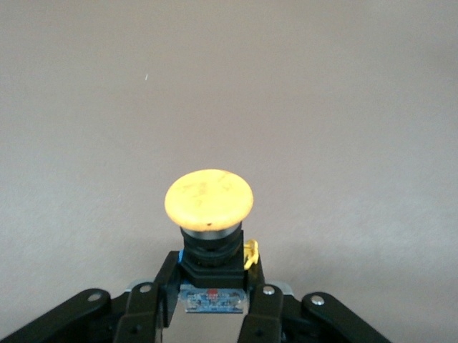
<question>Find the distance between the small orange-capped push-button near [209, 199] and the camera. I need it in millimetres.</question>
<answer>Estimated at 118 mm.</answer>
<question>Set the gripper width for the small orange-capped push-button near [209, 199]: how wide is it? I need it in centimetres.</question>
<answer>Around 3.8 cm across.</answer>
